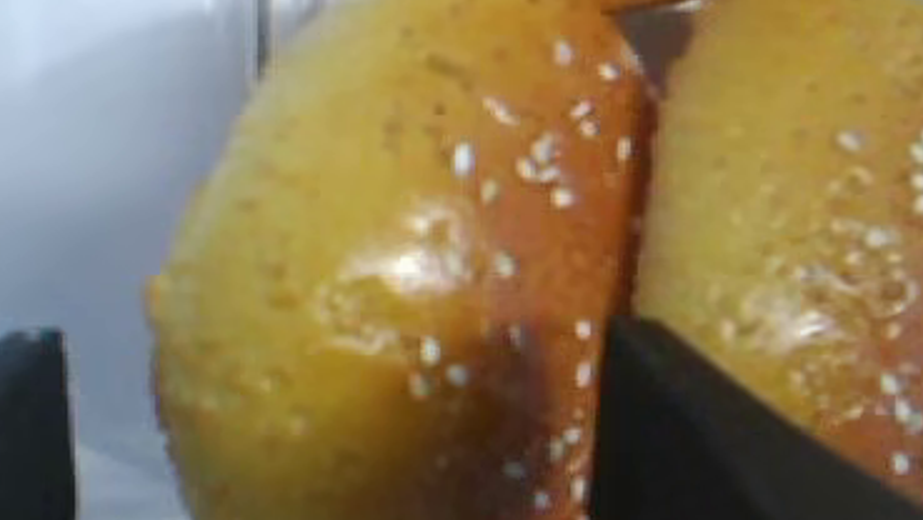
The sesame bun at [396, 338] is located 1.4cm from the end effector's fingertips.
